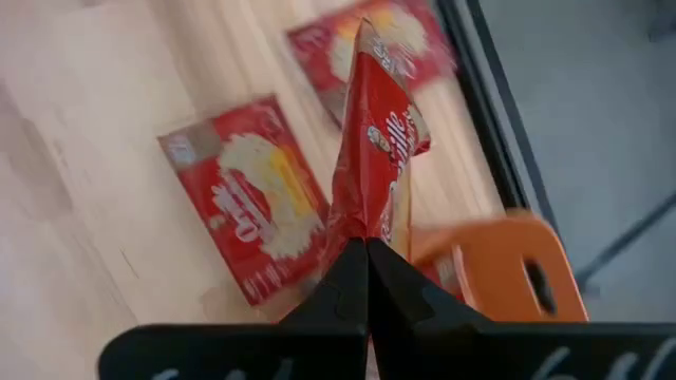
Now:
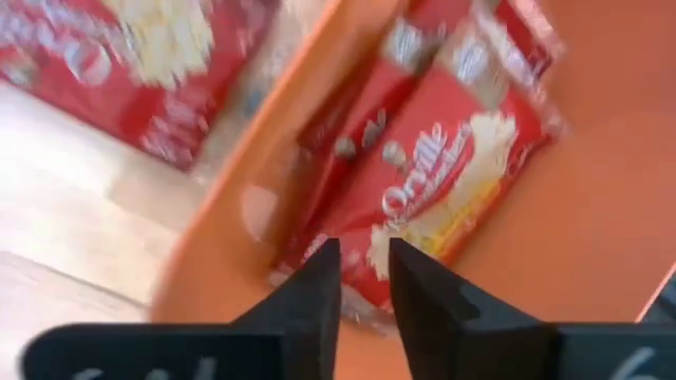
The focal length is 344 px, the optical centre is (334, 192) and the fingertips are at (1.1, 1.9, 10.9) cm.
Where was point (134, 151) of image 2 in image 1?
[238, 288]
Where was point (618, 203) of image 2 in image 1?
out of view
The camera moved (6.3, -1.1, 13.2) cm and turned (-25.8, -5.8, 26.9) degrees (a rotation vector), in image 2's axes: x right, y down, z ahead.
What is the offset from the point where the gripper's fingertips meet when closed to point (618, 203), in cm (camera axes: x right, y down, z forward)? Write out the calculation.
Match in image 1: out of view, so can't triangulate
Depth by eye ≈ 18.7 cm
Right of the camera ≈ 15.7 cm
Down from the camera ≈ 0.6 cm
Offset = (right, down, depth) − fingertips = (15.7, 0.6, 18.7) − (1.1, 1.9, 10.9) = (14.6, -1.3, 7.8) cm
Between the fingers? no
